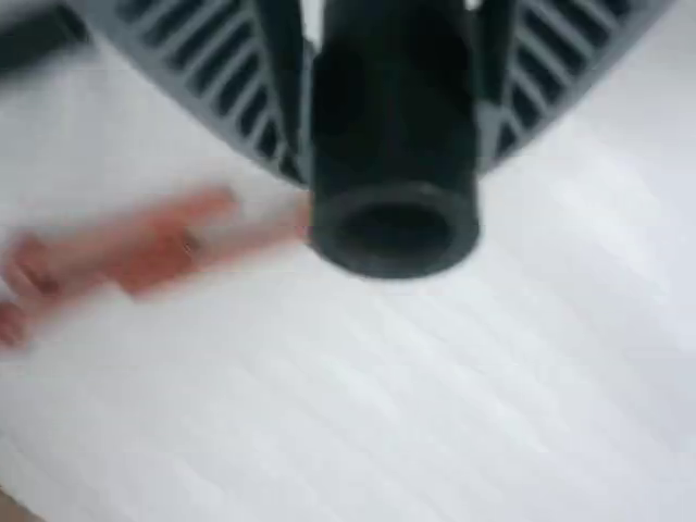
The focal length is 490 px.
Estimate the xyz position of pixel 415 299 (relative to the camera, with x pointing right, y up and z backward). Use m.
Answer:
(0.046, -0.029, -0.306)

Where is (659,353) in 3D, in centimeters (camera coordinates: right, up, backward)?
(17.1, -5.4, -26.6)

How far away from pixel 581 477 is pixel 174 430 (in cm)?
22.3

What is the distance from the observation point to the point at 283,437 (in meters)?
0.281

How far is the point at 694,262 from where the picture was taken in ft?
0.935

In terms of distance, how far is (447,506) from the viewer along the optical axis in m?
0.250

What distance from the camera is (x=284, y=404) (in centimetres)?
29.0

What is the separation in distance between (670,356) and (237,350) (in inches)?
9.68

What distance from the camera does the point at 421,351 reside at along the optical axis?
0.290 meters

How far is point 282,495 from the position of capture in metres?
0.266

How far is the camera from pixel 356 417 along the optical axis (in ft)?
0.916

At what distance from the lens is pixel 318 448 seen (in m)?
0.275

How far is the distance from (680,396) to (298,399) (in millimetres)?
203

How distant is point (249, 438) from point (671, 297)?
25.2 cm
